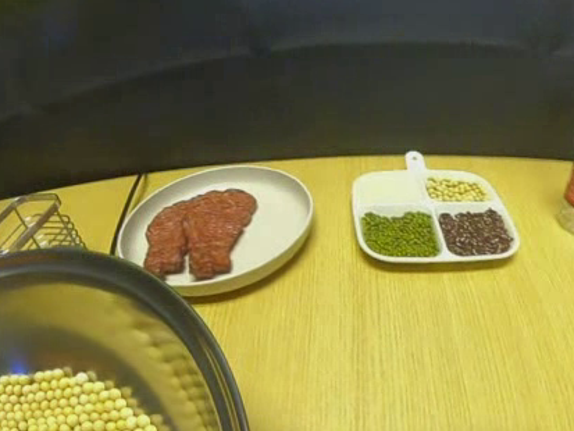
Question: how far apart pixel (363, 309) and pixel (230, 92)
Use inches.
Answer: 13.0 inches

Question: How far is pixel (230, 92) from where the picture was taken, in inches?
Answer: 19.9 inches

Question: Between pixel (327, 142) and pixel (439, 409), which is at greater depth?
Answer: pixel (327, 142)

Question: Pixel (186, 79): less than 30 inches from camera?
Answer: yes

